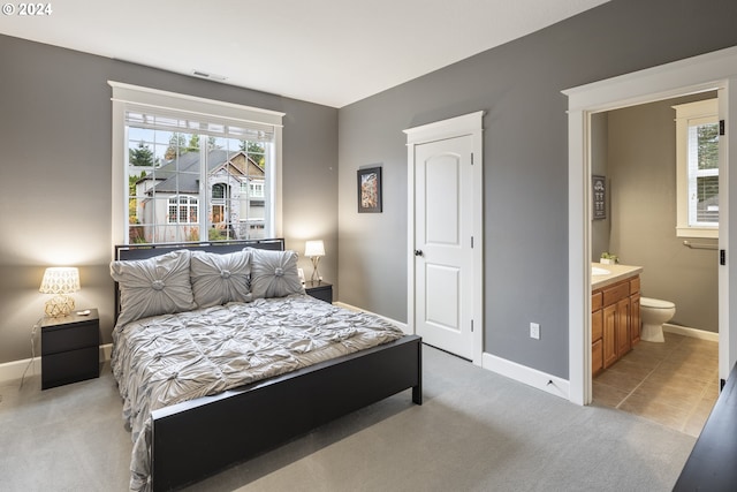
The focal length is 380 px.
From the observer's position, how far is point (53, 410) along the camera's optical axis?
2.62 m

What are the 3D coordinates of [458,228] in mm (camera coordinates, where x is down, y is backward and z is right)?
(-162, -3611, 849)

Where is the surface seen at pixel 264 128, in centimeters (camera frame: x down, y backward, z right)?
(-136, -445, -121)

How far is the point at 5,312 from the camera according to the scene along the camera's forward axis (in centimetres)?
314

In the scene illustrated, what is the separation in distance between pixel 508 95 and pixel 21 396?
14.4 feet

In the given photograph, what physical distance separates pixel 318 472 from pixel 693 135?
4.86m

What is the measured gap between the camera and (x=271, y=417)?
2004 mm

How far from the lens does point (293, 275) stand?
12.7 feet

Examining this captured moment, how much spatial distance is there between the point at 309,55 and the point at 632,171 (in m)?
3.85

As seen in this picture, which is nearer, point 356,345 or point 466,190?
point 356,345

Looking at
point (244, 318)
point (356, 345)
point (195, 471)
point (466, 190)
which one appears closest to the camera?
point (195, 471)

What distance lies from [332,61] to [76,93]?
2247 millimetres

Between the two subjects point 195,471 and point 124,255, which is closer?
point 195,471

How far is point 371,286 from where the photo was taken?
184 inches

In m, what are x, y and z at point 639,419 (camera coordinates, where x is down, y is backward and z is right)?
(1.13, -2.50, 1.76)

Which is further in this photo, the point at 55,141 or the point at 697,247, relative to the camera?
the point at 697,247

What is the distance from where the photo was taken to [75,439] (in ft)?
7.49

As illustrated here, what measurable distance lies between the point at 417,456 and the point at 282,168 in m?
3.48

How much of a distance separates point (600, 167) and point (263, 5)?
404 cm

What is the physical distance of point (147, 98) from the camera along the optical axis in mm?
3680

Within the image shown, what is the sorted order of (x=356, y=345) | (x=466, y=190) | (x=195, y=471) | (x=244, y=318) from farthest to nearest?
1. (x=466, y=190)
2. (x=244, y=318)
3. (x=356, y=345)
4. (x=195, y=471)

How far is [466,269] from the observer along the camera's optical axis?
3.55 metres

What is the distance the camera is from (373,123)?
453cm
